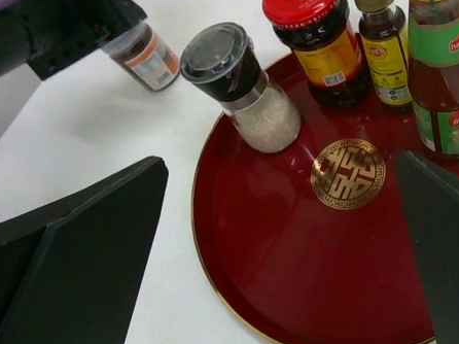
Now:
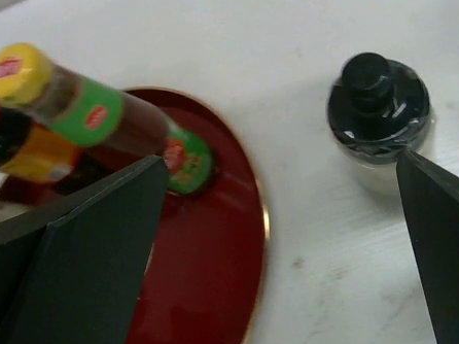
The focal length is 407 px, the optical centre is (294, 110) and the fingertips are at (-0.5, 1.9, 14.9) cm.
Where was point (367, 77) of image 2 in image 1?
out of view
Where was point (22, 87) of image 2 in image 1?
out of view
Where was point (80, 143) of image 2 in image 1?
[427, 60]
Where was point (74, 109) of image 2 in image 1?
[457, 24]
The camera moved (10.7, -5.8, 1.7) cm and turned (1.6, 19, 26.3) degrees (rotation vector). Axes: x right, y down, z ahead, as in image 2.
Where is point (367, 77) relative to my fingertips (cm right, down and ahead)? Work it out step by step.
Match in image 1: out of view, so can't triangulate
Depth by eye ≈ 19.5 cm
Right of the camera = (x - centre x) · depth / focal length = (367 - 294) · 19.5 / 407 = 3.5 cm
Down from the camera = (y - centre y) · depth / focal length = (77 - 110) · 19.5 / 407 = -1.6 cm
Offset = (right, down, depth) - fingertips = (3.5, -1.6, 19.5) - (-0.5, 1.9, 14.9) = (4.0, -3.5, 4.6) cm
Between the fingers? no
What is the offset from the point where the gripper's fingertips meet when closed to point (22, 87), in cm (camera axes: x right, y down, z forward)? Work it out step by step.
Match in image 1: out of view, so can't triangulate
Depth by eye ≈ 19.5 cm
Right of the camera ≈ -13.2 cm
Down from the camera ≈ -1.2 cm
Offset = (right, down, depth) - fingertips = (-13.2, -1.2, 19.5) - (-0.5, 1.9, 14.9) = (-12.7, -3.1, 4.6) cm
Between the fingers? no
